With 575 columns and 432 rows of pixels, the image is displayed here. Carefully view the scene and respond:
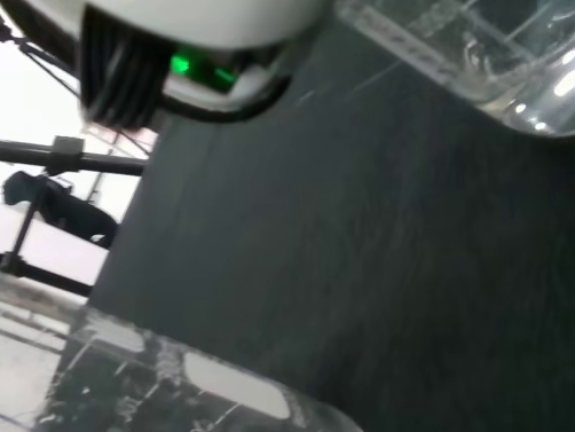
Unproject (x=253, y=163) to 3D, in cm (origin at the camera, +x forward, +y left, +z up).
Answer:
(32.4, 1.6, 2.4)

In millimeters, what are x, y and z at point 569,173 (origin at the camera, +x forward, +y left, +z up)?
(123, -49, 7)

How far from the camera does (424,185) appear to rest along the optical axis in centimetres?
16.8

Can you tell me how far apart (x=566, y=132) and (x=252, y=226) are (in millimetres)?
168

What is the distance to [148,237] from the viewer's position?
1.609 feet

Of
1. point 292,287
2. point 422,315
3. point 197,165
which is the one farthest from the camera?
point 197,165

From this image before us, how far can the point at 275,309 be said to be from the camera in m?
0.216

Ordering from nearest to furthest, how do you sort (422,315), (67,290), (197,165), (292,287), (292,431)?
(292,431), (422,315), (292,287), (197,165), (67,290)

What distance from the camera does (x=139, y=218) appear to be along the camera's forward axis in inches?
22.64

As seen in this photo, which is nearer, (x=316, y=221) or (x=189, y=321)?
(x=316, y=221)

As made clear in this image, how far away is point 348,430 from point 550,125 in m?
0.066

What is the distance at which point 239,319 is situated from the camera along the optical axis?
0.790ft

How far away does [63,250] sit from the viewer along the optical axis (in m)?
2.020

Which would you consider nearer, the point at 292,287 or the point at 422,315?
the point at 422,315

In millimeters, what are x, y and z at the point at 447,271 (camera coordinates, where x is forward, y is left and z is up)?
(142, -32, -11)

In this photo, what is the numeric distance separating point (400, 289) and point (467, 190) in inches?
1.02

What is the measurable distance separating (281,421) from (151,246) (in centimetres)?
35.2

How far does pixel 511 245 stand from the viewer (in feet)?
0.420

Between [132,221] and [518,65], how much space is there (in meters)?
0.507

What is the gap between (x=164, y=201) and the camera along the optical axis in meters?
0.503

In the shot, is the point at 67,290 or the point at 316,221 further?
the point at 67,290

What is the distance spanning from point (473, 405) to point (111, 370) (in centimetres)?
5.9

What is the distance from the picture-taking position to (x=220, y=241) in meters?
0.312
